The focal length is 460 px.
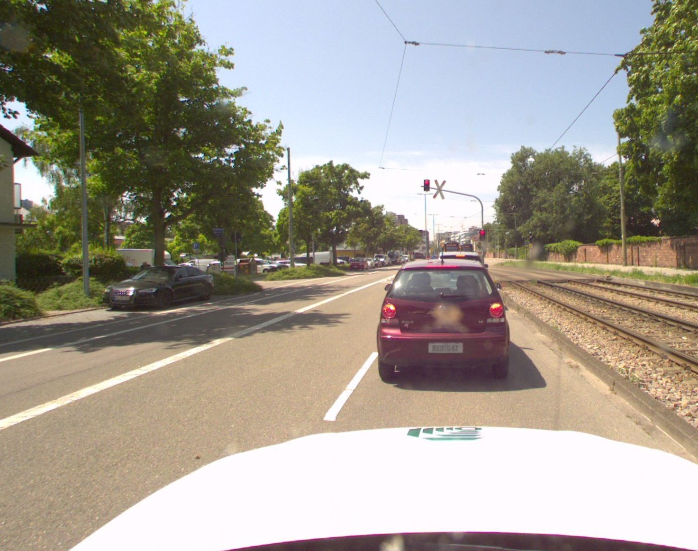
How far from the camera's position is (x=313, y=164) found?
42.4 meters

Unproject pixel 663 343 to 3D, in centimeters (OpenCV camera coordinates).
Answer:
(480, 105, 629)

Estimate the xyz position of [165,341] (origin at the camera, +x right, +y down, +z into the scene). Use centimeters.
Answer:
(-329, 119, 953)

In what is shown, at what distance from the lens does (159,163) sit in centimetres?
2072

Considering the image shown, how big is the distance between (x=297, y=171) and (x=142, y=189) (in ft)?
66.7

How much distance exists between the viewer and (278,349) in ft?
26.4

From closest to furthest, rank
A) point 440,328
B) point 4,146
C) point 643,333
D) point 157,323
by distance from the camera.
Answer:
point 440,328
point 643,333
point 157,323
point 4,146

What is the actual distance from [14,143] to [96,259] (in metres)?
5.92

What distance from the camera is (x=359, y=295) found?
17.9 meters

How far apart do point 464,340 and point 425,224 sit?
60621 mm

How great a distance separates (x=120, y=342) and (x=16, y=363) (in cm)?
160

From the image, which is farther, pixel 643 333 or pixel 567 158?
pixel 567 158

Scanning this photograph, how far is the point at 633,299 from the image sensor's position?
513 inches

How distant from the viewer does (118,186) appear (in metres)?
21.2

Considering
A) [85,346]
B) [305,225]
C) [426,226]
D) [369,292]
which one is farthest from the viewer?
[426,226]

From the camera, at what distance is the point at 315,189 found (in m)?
43.4

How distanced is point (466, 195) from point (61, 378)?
2586 centimetres

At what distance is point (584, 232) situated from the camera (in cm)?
6366

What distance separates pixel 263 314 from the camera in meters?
13.2

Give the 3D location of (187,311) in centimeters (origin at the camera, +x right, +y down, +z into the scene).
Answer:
(-497, 110, 1622)

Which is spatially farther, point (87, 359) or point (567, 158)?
point (567, 158)

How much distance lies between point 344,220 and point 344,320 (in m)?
37.9

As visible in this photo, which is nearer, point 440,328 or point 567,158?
point 440,328
